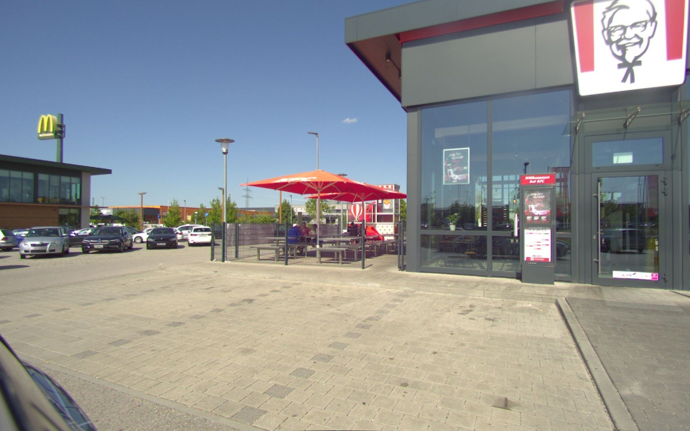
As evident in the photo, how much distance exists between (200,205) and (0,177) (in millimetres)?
32795

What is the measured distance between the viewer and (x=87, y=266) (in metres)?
13.4

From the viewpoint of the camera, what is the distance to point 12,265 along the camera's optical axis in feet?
47.8

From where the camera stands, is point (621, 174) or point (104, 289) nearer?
point (621, 174)

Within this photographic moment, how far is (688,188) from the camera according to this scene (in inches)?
261

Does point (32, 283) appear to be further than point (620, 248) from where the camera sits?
No

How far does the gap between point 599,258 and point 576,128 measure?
267cm

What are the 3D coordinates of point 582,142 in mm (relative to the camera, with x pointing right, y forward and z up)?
(5033, 7439, 1450)

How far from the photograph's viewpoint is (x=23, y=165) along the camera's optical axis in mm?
42541

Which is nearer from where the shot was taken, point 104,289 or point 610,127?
point 610,127

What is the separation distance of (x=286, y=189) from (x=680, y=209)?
11290mm

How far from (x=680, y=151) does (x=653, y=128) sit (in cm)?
62

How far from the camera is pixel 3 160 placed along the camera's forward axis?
40.7m

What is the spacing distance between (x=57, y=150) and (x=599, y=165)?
76323 mm

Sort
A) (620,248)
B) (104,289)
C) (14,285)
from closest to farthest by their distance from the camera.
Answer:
1. (104,289)
2. (14,285)
3. (620,248)

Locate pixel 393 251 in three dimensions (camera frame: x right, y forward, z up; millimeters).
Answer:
(2526, 16792, -1694)

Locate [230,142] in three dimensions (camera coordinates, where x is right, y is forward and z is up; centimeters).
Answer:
(-378, 1244, 242)

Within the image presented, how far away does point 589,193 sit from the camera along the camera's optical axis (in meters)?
7.34

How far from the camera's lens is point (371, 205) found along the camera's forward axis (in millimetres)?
23135

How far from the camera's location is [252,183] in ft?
39.5

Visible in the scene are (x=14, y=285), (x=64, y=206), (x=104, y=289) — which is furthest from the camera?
(x=64, y=206)

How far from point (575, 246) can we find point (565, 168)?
26.3 meters

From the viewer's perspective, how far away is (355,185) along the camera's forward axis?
13768 mm
